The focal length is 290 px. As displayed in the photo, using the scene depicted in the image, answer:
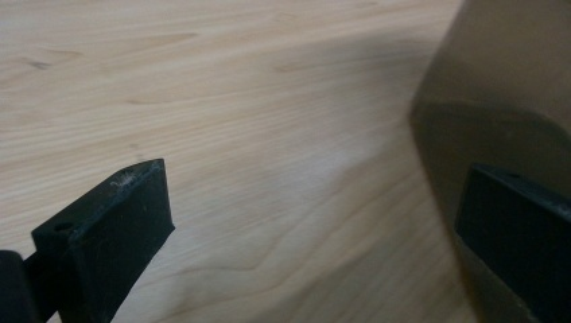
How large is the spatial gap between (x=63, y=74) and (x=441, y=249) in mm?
221

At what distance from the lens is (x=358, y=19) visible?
252mm

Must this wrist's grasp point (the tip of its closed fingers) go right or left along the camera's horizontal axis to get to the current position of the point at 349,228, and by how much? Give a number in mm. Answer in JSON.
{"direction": "right", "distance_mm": 20}

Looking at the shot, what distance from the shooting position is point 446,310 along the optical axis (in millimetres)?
122

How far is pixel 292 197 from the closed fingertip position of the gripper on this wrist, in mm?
31

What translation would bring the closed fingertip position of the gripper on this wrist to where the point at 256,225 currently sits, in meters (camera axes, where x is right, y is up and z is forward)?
(-0.023, -0.021, 0.017)

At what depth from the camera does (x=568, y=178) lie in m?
0.179

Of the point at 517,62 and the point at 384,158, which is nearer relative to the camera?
the point at 384,158

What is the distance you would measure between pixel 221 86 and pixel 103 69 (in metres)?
0.070

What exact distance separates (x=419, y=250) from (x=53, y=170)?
17.2 centimetres

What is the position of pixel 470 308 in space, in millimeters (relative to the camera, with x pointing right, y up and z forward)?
(79, -63, 124)

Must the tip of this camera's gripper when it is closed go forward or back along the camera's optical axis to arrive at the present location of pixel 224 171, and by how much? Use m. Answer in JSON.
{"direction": "forward", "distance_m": 0.031}

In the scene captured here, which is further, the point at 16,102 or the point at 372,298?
the point at 16,102

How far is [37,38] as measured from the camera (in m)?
0.179

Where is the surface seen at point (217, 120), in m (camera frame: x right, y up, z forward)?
(-0.038, 0.023, 0.162)

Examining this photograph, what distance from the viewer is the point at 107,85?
0.165 meters

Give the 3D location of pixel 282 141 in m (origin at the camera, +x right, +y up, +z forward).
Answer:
(-0.002, 0.011, 0.161)

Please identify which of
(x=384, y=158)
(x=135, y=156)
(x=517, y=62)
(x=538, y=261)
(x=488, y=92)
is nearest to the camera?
(x=538, y=261)

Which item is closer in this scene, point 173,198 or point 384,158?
point 173,198

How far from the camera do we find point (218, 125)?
0.160 metres

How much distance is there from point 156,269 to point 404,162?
136 millimetres

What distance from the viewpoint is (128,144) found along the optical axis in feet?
0.474

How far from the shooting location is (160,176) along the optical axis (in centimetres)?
8.3

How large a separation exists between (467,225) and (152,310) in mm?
110

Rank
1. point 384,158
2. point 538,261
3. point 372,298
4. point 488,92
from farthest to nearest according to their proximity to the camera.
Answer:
point 488,92, point 384,158, point 372,298, point 538,261

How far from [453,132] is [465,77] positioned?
70 mm

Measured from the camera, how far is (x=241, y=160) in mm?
150
